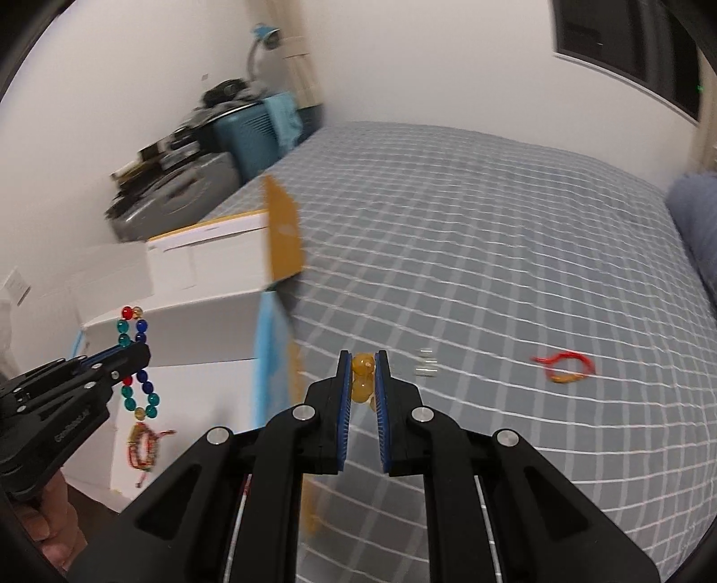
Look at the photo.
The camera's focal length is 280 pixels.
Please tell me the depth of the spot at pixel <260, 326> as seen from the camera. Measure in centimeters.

I'd say 22.8 centimeters.

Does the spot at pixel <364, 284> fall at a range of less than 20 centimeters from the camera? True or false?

false

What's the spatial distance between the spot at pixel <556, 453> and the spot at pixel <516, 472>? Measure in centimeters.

About 26.8 centimeters.

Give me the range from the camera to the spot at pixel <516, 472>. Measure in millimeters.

Maybe 47 millimeters.

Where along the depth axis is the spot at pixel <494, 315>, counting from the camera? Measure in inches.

It's 14.2 inches away.

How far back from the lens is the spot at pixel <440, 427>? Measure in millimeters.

About 67 millimeters from the camera.

